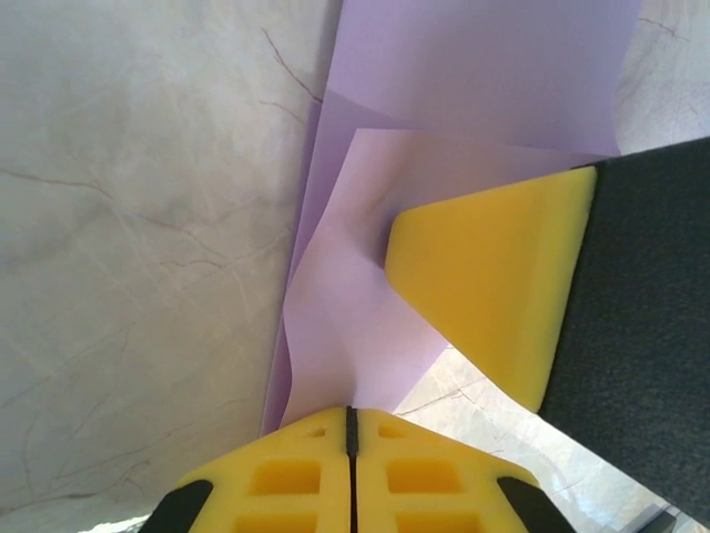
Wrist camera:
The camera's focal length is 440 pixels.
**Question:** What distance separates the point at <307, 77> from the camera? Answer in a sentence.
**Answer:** Its depth is about 7.1 centimeters.

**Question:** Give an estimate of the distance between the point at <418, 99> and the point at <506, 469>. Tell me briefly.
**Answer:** About 6.7 centimeters.

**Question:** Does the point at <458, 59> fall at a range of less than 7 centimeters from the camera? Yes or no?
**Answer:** No.

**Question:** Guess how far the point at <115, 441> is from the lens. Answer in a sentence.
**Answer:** It's 7.1 centimeters away.

